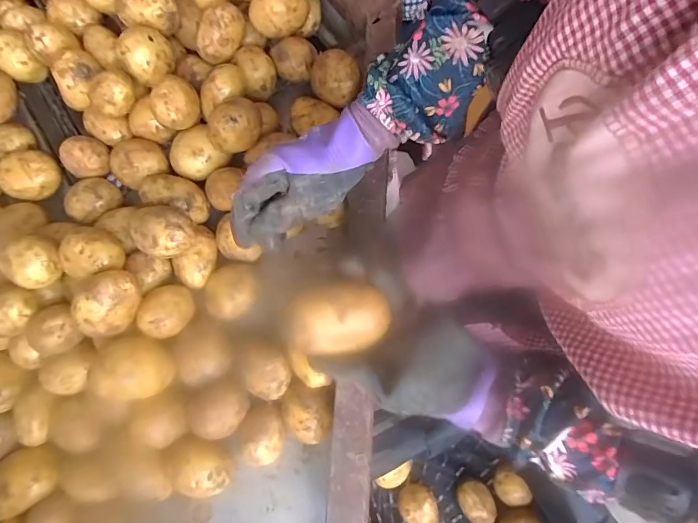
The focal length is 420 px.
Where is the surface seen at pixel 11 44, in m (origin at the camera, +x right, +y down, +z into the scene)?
(-0.419, -0.270, 0.521)

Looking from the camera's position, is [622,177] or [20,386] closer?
[622,177]

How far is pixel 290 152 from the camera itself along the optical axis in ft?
1.069

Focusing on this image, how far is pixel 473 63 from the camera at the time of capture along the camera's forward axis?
0.954ft

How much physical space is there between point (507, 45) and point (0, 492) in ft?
1.933

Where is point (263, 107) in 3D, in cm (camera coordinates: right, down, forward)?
(-10.3, -18.5, 49.9)

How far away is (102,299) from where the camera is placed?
0.389 metres

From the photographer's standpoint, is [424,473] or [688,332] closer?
[688,332]

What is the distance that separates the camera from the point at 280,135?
485mm

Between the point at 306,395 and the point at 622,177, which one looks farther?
the point at 306,395

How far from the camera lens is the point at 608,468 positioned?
25.0 centimetres

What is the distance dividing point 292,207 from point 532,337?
0.758 feet

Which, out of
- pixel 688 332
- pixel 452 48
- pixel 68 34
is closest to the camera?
pixel 688 332

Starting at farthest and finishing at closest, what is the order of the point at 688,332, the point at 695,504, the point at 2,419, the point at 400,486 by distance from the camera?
the point at 400,486 > the point at 2,419 > the point at 695,504 > the point at 688,332

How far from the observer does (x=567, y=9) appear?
177mm

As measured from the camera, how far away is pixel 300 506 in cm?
43.3

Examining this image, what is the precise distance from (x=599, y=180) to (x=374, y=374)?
0.605 ft

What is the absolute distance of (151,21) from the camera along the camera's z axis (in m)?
0.490

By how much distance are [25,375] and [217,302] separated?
228 mm

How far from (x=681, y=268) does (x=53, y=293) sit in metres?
0.557

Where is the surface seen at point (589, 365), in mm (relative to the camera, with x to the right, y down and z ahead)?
(124, 54, 214)

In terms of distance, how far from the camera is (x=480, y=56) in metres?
0.286

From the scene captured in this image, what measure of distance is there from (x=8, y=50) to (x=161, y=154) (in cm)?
25.1
